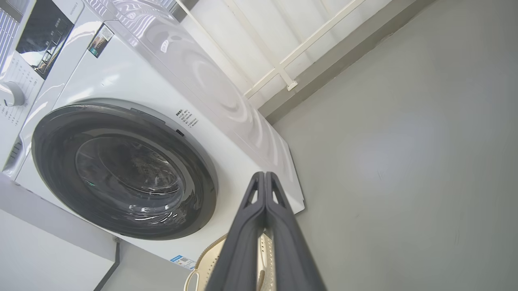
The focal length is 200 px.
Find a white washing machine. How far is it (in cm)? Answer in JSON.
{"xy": [139, 142], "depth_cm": 44.9}
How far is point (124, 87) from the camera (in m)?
0.405
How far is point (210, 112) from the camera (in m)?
0.475
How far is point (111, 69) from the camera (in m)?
0.387
